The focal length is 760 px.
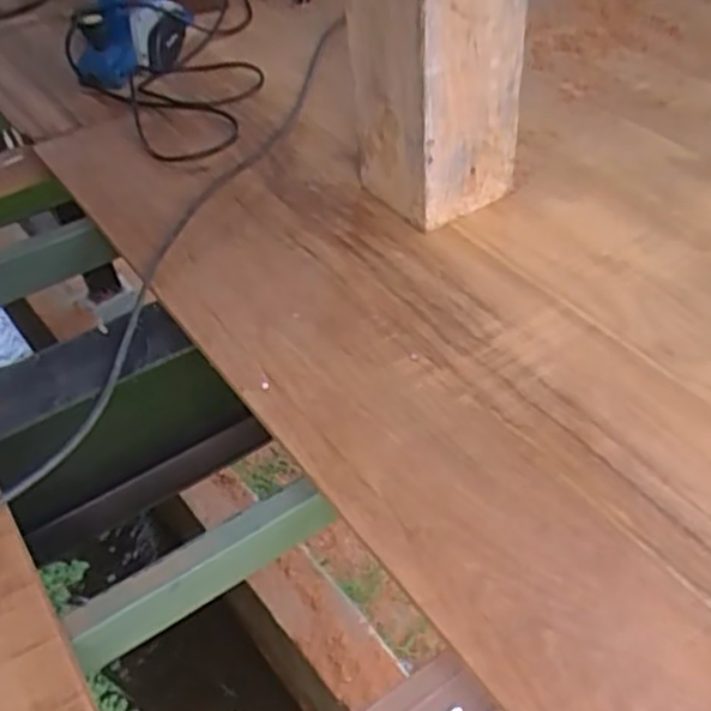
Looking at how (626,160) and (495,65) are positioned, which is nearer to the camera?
(495,65)

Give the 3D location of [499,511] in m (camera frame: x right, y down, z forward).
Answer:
(0.119, 0.128, 0.614)

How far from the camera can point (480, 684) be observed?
523 mm

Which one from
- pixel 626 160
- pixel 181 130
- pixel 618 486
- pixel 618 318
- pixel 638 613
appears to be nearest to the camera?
pixel 638 613

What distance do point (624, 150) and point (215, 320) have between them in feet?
1.903

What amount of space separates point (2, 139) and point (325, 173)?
0.487 meters

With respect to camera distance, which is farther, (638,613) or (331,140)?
(331,140)

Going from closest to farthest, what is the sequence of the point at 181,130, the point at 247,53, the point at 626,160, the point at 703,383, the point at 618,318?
the point at 703,383 → the point at 618,318 → the point at 626,160 → the point at 181,130 → the point at 247,53

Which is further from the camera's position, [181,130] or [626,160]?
[181,130]

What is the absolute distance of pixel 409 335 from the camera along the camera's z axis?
0.775m

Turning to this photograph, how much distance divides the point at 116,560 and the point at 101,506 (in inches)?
2.61

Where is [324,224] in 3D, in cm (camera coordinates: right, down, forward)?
(-3.6, -15.4, 93.2)

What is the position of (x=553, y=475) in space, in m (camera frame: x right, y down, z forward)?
(0.169, 0.102, 0.636)

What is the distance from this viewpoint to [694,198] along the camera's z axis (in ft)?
2.931

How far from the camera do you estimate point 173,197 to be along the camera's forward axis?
3.242 ft

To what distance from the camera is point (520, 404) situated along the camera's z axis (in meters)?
0.703

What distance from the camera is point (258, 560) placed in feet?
2.186

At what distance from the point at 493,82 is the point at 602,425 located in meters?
0.373

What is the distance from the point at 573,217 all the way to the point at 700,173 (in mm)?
185

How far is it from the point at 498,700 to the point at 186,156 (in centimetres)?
79.3

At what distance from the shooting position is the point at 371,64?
0.818 metres

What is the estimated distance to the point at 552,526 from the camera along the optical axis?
59.8 cm

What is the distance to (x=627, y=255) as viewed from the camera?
32.92 inches
